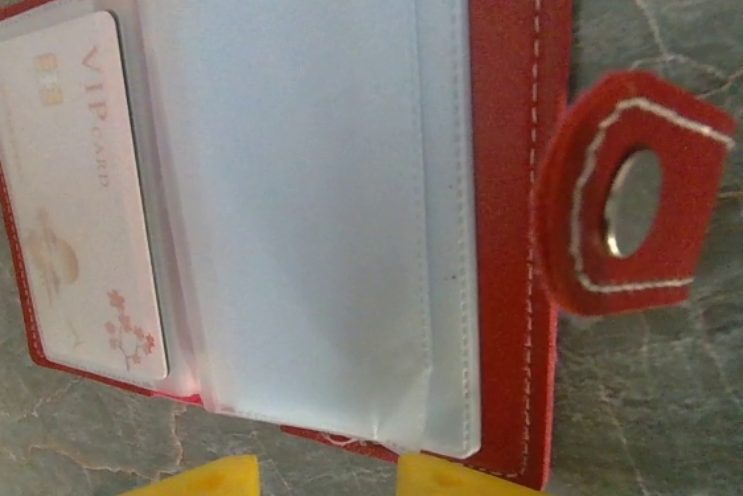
1. Scanning the image like a line of Arabic text, which would you come to first, the wallet or the pale VIP card at pixel (53, 78)?
a) the wallet b) the pale VIP card
a
2. To make the wallet's bounding box enclose the pale VIP card at pixel (53, 78) as well, do you extend it on the right or left side?
a) left b) right
a
3. In OpenGL-style texture coordinates with v = 0 at the bottom of the image, which has the greater v, the wallet or the pale VIP card at pixel (53, 78)?
a) the pale VIP card b) the wallet
a
